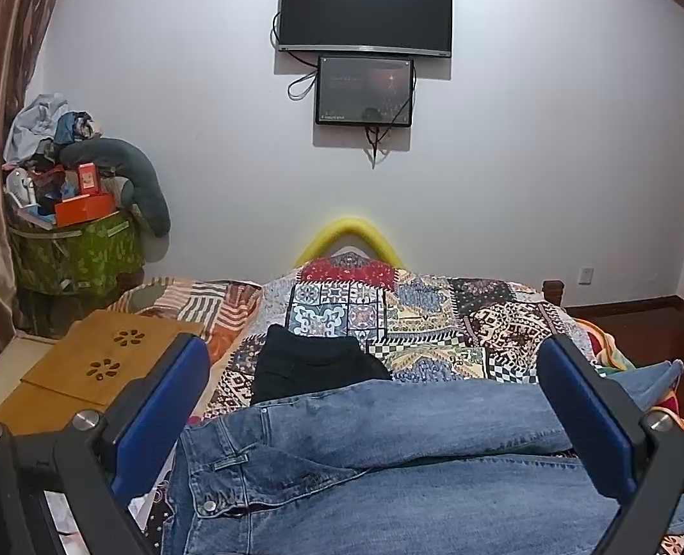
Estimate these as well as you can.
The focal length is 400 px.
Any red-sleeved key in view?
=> Nope.
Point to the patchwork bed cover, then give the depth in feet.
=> (x=423, y=318), 2.8 feet
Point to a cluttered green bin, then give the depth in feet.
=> (x=70, y=247), 4.2 feet
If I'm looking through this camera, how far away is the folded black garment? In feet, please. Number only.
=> 2.3
